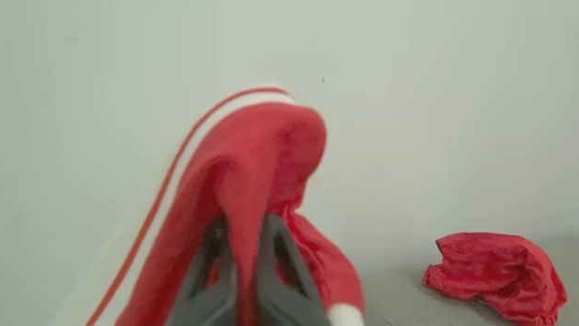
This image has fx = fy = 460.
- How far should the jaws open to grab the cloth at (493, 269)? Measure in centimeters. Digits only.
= 9.9
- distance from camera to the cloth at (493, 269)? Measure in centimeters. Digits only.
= 60.2
